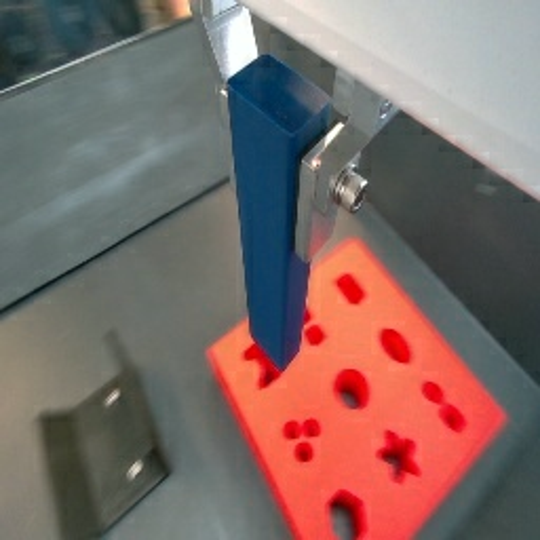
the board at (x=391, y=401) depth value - 35.1 cm
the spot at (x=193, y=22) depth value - 55.9 cm
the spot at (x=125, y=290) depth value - 48.9 cm
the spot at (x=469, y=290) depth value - 44.8 cm
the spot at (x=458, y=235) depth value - 44.1 cm
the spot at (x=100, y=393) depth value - 41.0 cm
